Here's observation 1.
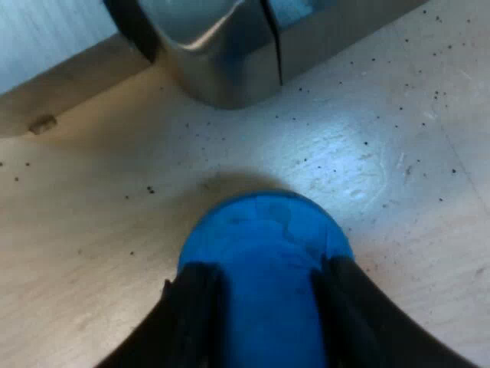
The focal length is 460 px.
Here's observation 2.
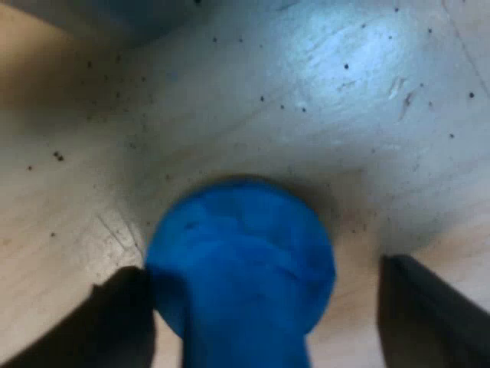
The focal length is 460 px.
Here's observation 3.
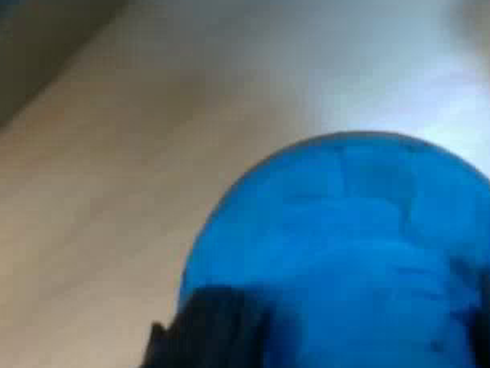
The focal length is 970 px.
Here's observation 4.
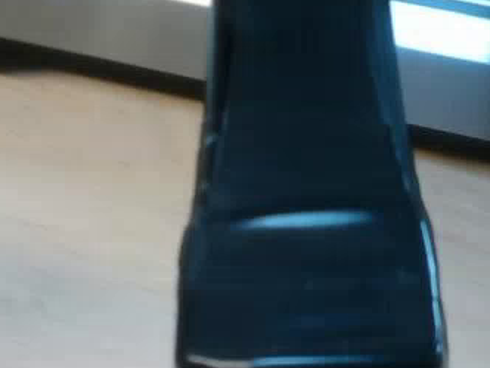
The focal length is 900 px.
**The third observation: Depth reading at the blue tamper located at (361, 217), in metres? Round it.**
0.12 metres

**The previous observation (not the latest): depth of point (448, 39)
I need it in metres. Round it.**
0.25 metres

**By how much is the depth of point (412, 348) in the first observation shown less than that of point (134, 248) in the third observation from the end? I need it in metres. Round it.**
0.06 metres

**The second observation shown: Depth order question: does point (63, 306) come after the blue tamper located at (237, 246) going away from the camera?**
yes

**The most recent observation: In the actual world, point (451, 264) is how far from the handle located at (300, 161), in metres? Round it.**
0.18 metres

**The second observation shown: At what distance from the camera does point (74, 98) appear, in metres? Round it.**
0.12 metres

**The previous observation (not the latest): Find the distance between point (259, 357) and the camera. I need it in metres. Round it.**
0.11 metres

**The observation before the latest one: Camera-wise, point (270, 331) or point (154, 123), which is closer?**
point (270, 331)

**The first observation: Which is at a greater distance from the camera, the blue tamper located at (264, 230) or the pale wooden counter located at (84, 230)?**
the pale wooden counter

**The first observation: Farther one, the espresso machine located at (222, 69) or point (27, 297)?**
point (27, 297)

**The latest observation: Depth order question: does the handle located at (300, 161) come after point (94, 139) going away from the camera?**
no

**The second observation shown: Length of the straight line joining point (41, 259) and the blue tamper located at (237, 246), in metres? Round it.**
0.06 metres

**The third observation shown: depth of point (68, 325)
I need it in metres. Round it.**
0.25 metres

